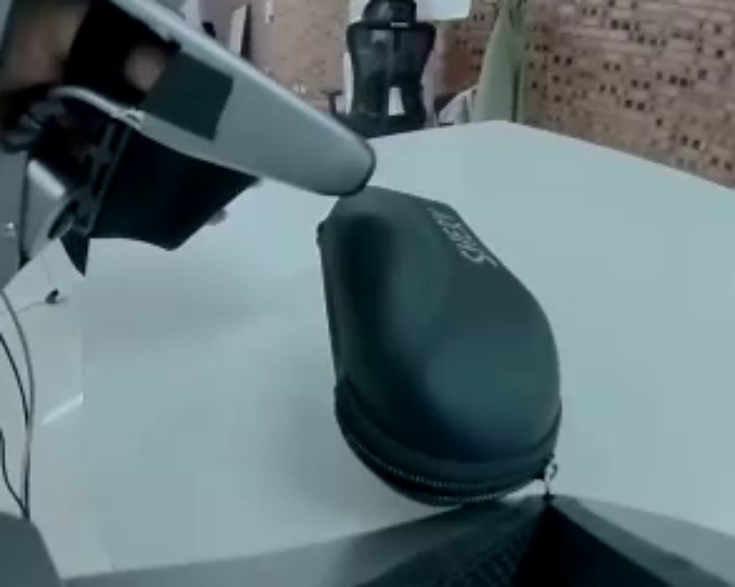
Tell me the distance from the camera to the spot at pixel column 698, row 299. about 0.6 ft
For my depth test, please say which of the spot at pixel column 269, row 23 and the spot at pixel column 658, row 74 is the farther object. the spot at pixel column 269, row 23
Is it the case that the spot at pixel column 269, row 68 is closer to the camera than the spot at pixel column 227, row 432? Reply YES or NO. NO
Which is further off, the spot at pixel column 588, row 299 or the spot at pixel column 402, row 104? the spot at pixel column 402, row 104
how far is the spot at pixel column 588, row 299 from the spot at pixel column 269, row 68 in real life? about 21.1 ft
